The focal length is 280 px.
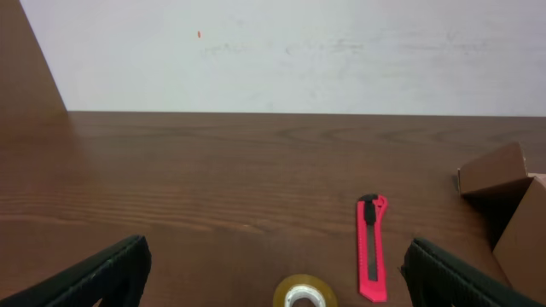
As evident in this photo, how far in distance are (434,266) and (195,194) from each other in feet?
1.132

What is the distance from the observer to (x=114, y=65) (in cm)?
56.9

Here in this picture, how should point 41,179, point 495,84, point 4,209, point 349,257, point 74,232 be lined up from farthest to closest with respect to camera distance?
point 495,84 > point 41,179 > point 4,209 > point 74,232 > point 349,257

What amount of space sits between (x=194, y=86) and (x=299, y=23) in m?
0.248

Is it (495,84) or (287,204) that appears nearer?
(287,204)

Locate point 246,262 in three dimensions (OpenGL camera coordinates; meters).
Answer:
(-0.030, -0.113, -0.289)

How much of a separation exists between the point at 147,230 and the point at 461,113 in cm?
62.2

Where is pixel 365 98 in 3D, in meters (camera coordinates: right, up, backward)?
(0.187, 0.115, -0.569)

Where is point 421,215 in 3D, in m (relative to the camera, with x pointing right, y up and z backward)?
(0.181, -0.076, -0.340)

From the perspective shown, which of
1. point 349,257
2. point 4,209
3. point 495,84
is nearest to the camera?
point 349,257

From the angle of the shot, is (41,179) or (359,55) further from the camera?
(359,55)

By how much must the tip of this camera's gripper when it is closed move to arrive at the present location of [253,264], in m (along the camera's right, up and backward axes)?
(-0.021, -0.081, -0.191)

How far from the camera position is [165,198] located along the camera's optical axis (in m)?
0.382

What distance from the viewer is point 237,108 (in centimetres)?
60.2

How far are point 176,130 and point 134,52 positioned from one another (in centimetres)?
17.5

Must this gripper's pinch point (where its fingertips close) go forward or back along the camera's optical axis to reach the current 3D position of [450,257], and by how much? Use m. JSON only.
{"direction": "back", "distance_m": 0.017}

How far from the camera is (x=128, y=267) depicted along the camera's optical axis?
0.279ft

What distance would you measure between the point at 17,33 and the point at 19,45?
2.1 centimetres

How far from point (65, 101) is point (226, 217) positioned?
0.542 m

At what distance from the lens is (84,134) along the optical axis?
0.556 m

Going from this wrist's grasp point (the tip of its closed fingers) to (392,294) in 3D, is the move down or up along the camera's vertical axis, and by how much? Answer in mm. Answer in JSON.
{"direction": "down", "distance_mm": 96}

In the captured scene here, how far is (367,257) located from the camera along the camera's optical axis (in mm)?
287

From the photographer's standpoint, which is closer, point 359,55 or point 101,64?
point 359,55

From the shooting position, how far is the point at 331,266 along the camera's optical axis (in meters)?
0.281

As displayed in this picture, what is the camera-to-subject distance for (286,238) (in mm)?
315

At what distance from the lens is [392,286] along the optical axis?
260 mm

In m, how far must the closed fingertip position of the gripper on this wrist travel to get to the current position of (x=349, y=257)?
0.223
